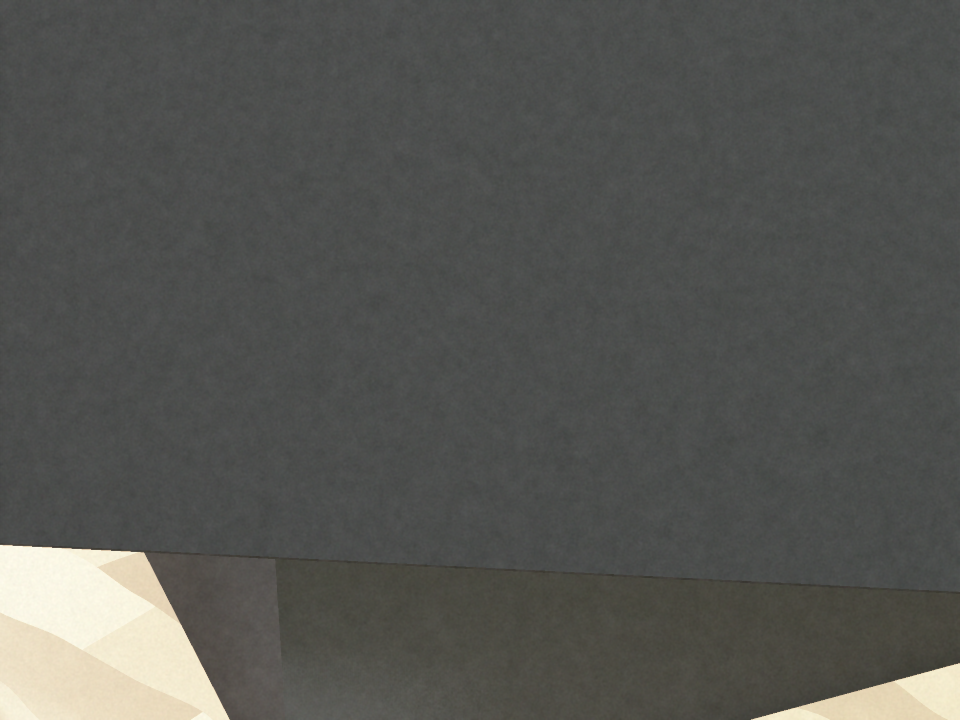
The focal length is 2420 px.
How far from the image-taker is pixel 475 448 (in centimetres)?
28.8

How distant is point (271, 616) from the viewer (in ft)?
1.325

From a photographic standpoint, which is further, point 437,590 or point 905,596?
point 905,596

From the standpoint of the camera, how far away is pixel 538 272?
0.275m

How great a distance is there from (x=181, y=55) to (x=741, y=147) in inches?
2.46

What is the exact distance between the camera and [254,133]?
27.0 centimetres

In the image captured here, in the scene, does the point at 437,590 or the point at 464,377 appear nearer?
the point at 464,377

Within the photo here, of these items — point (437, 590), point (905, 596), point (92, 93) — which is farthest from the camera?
point (905, 596)

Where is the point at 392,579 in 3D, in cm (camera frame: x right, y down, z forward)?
(-1.5, 3.7, 40.4)

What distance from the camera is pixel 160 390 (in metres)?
0.288

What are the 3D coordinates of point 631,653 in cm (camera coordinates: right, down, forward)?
(2.7, 5.2, 43.3)

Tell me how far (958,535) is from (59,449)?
0.356 feet

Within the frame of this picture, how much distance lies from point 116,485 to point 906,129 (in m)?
0.105

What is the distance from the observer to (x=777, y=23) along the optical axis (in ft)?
0.845

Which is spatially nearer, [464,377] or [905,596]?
[464,377]

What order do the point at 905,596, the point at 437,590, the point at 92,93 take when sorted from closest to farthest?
the point at 92,93 < the point at 437,590 < the point at 905,596

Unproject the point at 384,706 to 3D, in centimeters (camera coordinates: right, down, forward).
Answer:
(-1.6, 6.0, 41.6)

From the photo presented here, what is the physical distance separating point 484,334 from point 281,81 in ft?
0.125

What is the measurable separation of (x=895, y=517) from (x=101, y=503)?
96 millimetres

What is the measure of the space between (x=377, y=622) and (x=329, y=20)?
166 mm

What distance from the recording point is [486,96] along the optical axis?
26.5 cm

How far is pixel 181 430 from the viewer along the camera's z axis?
0.954 feet

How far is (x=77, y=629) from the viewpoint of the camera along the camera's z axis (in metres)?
0.479
